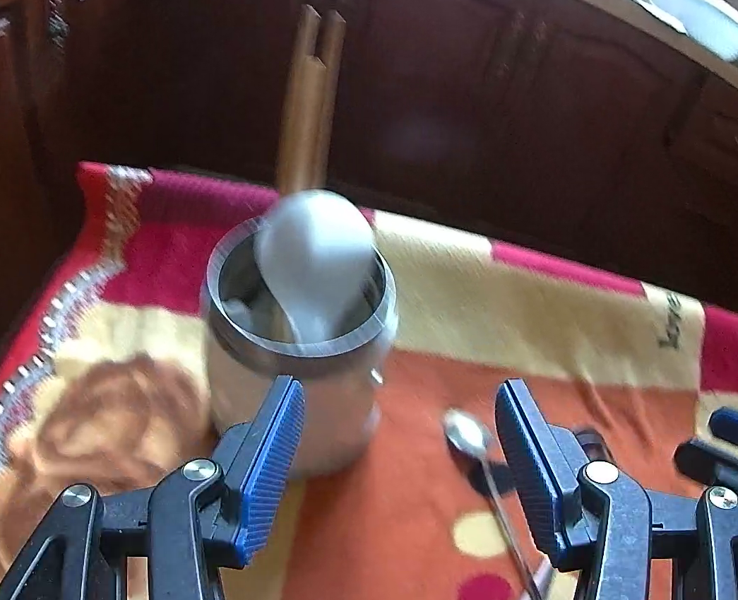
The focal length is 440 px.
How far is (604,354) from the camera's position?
1.093 feet

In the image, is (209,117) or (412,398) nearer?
(412,398)

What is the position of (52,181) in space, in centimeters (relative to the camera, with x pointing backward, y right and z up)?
(-66.5, -62.5, 22.3)

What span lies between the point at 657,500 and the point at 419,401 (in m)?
0.233

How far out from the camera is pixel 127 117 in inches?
33.79

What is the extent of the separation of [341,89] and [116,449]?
89.0 cm

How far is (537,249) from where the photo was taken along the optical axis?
1.138m

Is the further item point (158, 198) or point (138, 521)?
point (158, 198)

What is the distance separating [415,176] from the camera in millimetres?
1048

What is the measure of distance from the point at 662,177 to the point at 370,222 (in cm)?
93.2

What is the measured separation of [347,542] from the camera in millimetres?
229

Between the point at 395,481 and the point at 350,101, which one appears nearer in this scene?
the point at 395,481

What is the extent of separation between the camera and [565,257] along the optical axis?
113.4 cm

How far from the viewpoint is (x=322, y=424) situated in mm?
203

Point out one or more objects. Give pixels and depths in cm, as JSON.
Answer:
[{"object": "white spoon", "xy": [311, 254], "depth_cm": 19.8}, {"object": "white bowl", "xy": [699, 8], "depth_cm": 60.3}, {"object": "metal spoon", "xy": [466, 438], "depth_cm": 28.6}, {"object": "wooden stick", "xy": [307, 105], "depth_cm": 19.1}]

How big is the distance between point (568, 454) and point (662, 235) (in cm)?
120.1

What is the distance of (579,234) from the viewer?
1.064 metres

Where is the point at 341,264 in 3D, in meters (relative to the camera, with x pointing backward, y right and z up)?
(-0.199, -0.013, 0.016)
